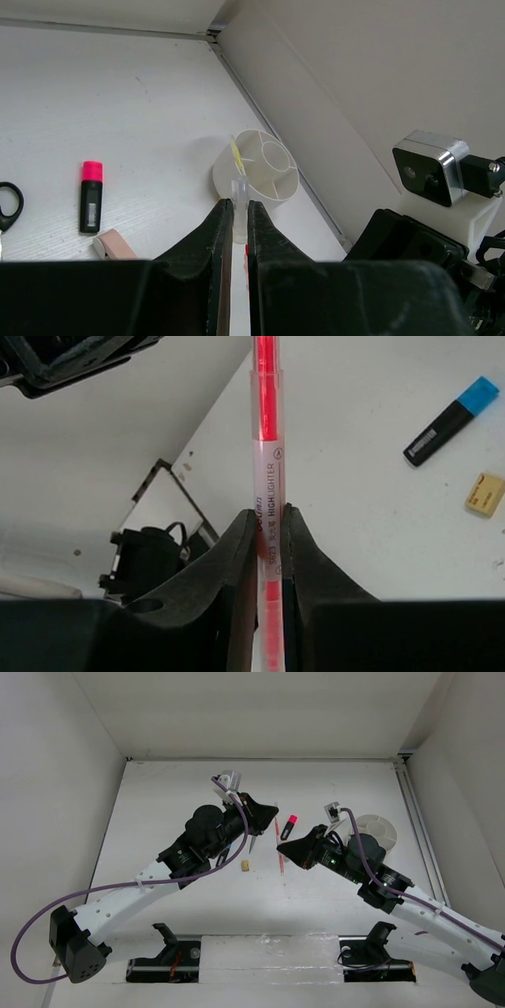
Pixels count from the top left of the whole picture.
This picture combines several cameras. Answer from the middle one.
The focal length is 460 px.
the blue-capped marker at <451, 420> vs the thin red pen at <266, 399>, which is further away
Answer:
the blue-capped marker
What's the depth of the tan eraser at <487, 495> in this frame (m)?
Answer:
about 0.379 m
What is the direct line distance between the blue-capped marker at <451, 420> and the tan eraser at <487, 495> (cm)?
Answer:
about 8.5 cm
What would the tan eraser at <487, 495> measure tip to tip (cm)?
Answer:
about 3.7 cm
